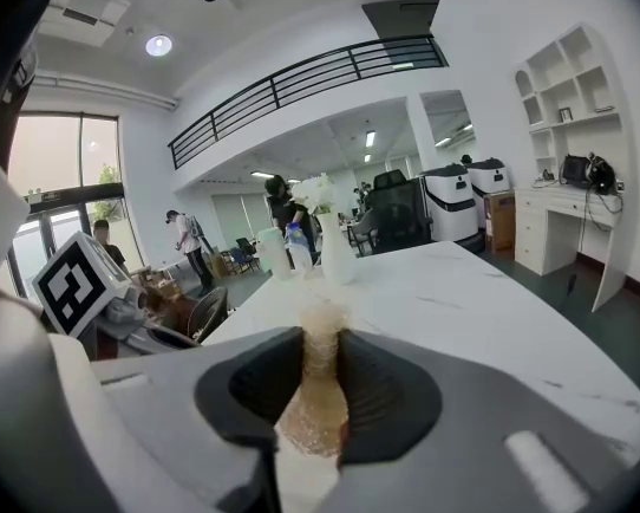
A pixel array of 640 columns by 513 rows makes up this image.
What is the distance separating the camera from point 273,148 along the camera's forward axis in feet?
11.50

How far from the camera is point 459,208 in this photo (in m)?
1.60

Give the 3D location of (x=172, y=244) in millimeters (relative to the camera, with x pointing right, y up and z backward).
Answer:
(-3360, 222, -3402)

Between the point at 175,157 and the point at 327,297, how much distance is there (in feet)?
16.67

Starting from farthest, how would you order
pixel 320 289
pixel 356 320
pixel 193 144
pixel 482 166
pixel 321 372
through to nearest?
pixel 193 144 > pixel 482 166 > pixel 320 289 > pixel 356 320 > pixel 321 372

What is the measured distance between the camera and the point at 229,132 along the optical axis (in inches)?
108.68

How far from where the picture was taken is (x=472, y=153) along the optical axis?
157.14 inches

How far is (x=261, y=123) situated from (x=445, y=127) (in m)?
4.92

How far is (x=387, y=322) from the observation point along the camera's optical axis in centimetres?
31.0

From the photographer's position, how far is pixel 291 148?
3712mm

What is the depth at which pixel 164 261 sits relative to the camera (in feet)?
10.46

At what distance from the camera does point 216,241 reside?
4621mm

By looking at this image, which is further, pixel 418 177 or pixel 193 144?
pixel 193 144

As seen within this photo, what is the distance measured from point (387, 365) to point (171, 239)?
4761 millimetres

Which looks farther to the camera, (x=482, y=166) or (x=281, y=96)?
(x=281, y=96)

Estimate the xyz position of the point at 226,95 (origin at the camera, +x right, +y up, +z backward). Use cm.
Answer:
(-195.5, 325.0, -255.3)

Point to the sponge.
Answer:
[318,394]

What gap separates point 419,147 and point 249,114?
307.7 centimetres
